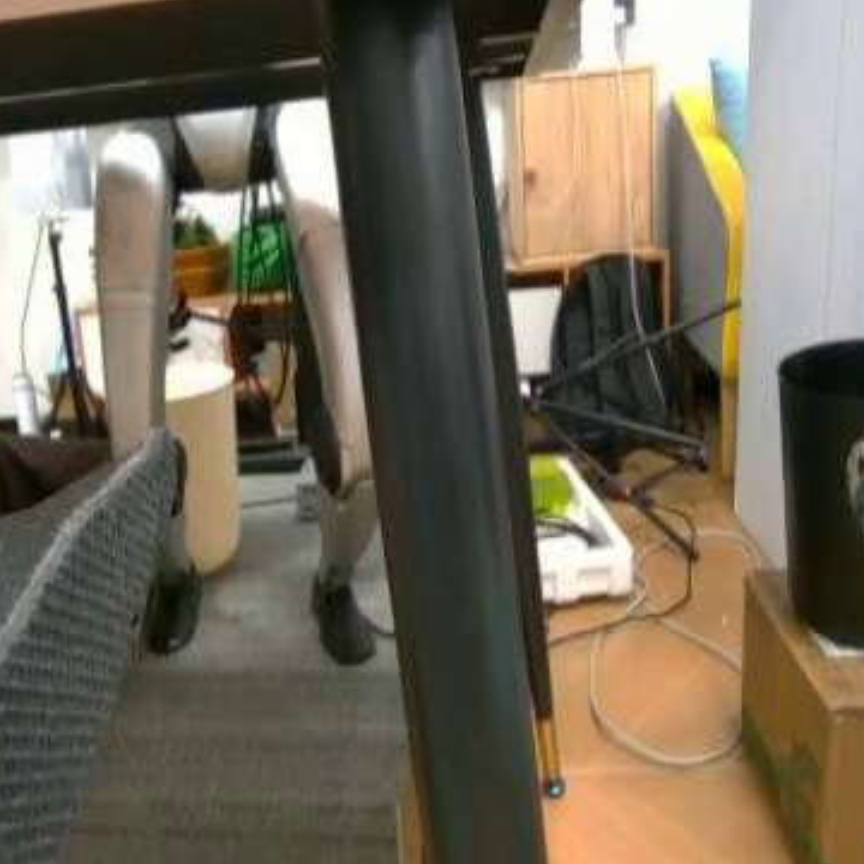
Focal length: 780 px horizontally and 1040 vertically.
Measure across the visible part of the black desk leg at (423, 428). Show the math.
Actual size: about 4.6 cm
Opposite edges: (373, 435), (497, 420)
Size in the image = sqrt((497 - 373)^2 + (435 - 420)^2) = 125 px
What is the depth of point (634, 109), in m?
2.12
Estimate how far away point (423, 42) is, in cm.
26.0
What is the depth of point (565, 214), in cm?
218.5
